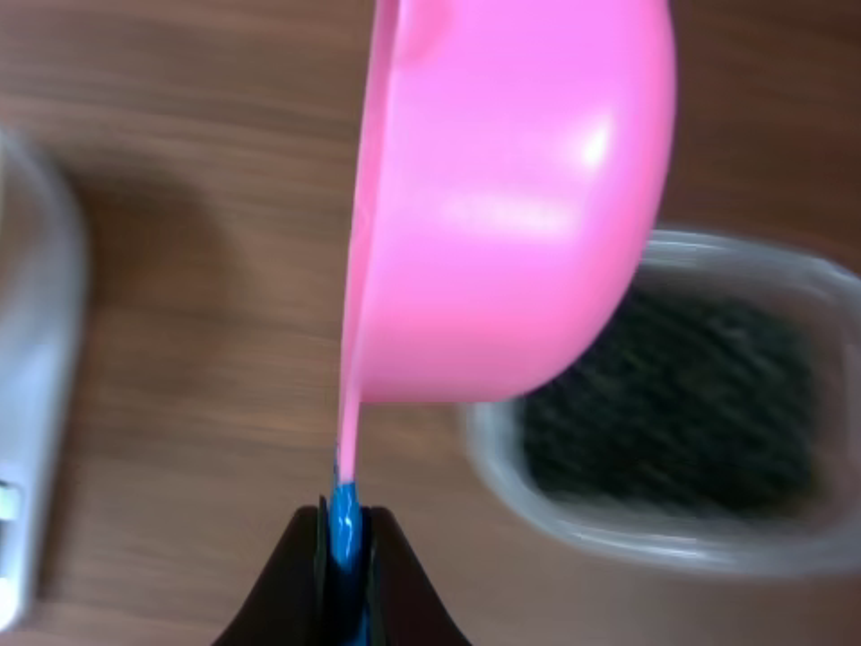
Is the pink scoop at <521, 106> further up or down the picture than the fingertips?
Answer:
up
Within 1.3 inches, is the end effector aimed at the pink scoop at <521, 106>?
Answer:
no
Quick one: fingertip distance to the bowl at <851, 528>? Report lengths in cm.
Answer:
21.9 centimetres
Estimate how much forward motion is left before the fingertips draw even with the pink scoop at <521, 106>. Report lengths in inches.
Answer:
0.2 inches
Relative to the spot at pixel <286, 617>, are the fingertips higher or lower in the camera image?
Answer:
higher
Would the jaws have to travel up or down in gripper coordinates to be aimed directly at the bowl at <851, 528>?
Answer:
down
